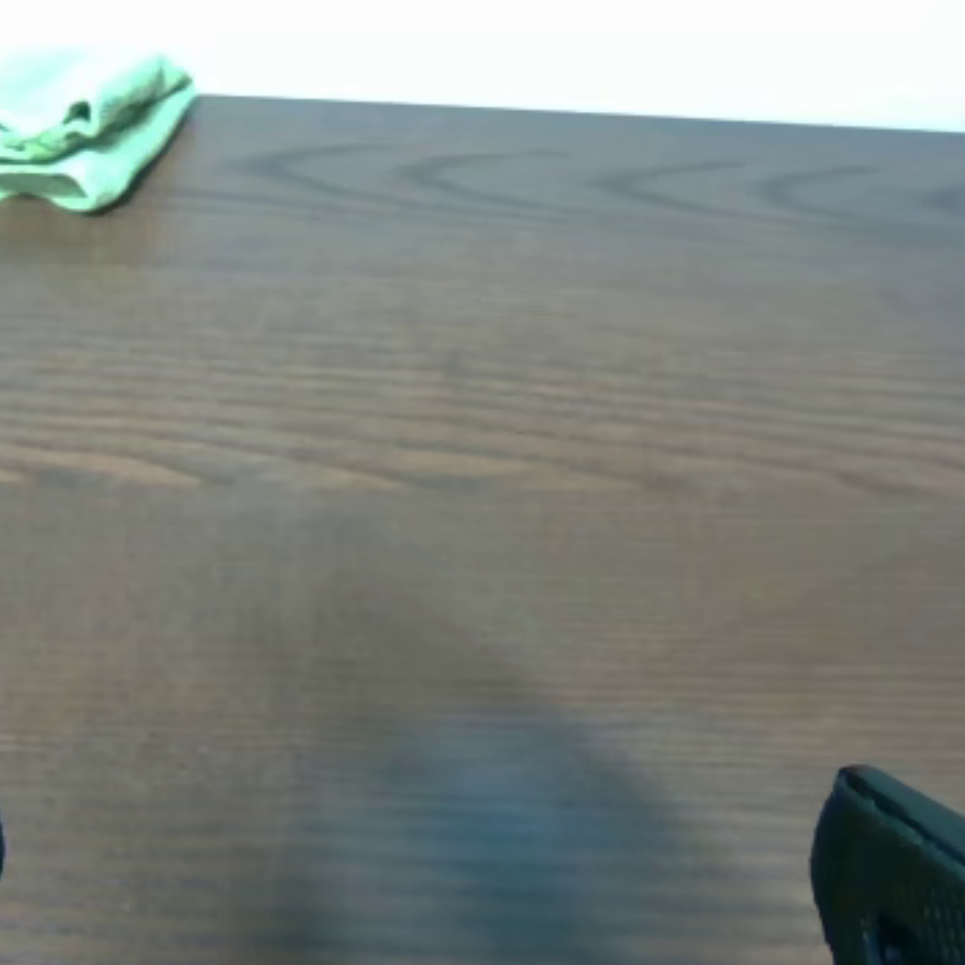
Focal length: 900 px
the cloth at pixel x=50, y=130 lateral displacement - left: 6.7 inches
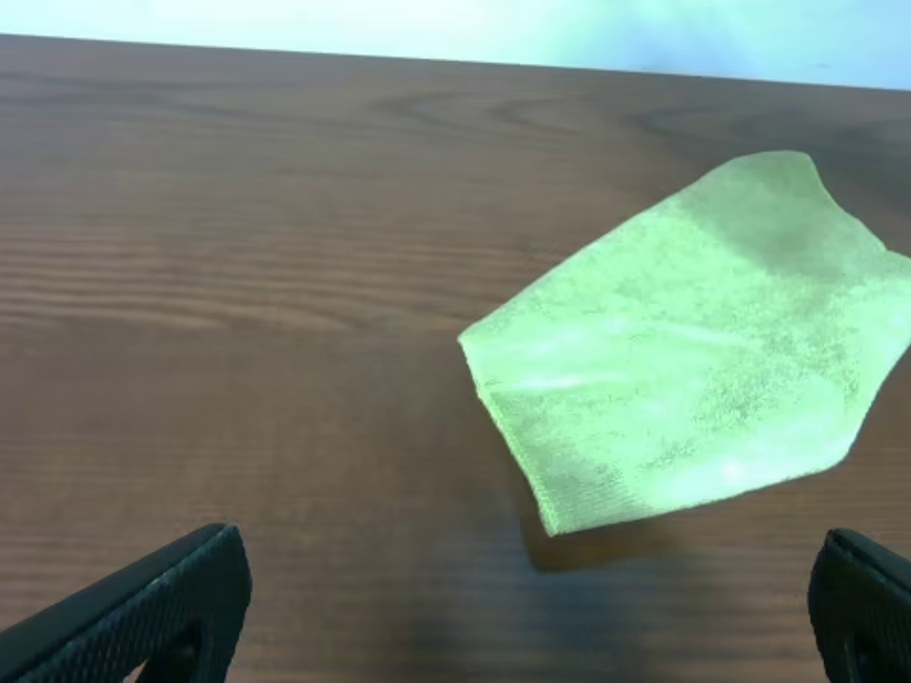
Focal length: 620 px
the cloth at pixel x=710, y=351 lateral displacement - right: 3.8 inches
